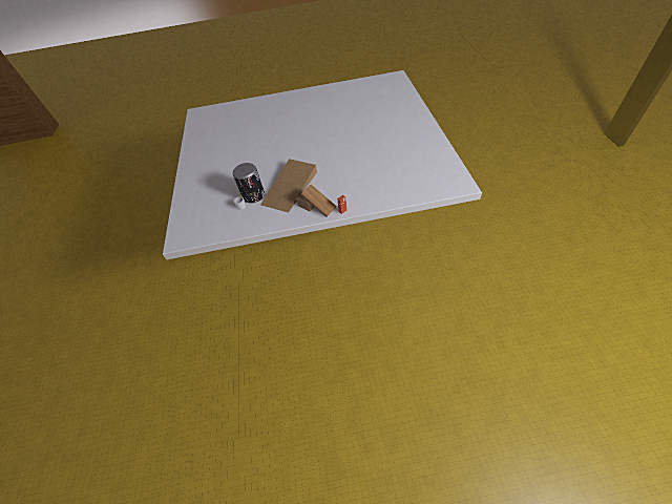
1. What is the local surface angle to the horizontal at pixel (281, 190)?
around 9 degrees
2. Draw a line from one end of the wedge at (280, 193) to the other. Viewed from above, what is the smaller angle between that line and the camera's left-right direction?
around 65 degrees
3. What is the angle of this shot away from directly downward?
around 38 degrees
